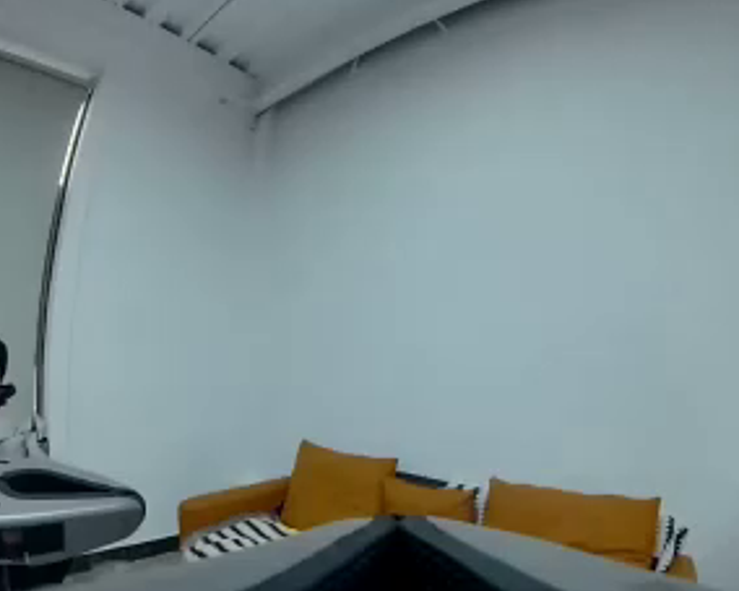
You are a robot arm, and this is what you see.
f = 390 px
how far away is point (131,324) from the camera in this shot
A. 1.98 metres
B. 3.31 metres
A
Give me the range from the camera to point (425,165).
A. 1.19 metres
B. 1.77 metres
C. 2.62 metres
D. 3.89 metres
B
Distance of point (729,454) from the lens?
A. 1.43 metres
B. 0.84 metres
C. 0.29 metres
D. 0.49 metres
B
What depth would a depth sensor at the camera report for point (420,423)?
A. 1.54 metres
B. 3.17 metres
C. 6.50 metres
A
In terms of depth, which comes first from the camera: point (701,511) or point (147,118)?
A. point (701,511)
B. point (147,118)
A
